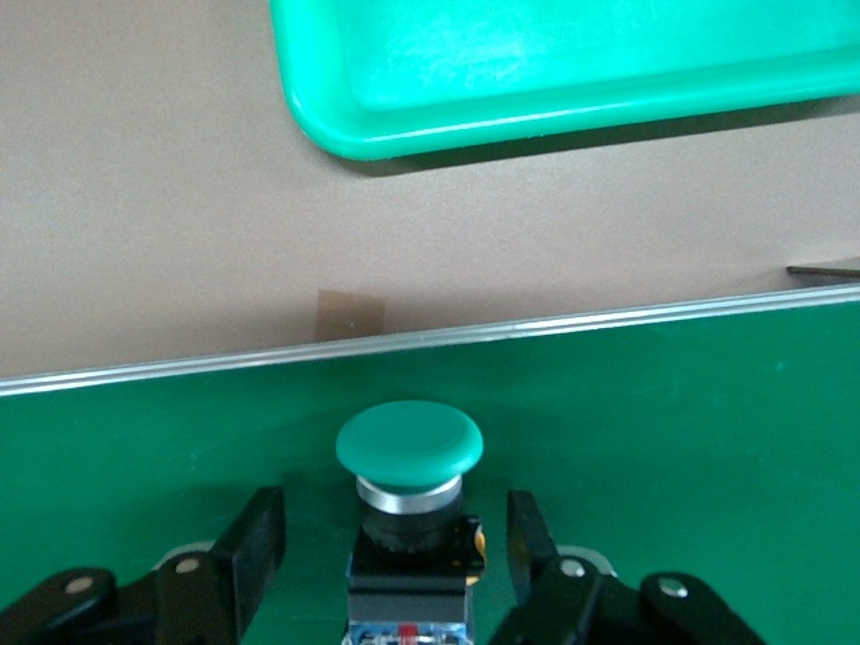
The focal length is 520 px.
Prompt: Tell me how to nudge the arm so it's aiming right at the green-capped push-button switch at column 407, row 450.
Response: Right by 0.4 centimeters, up by 3.2 centimeters.

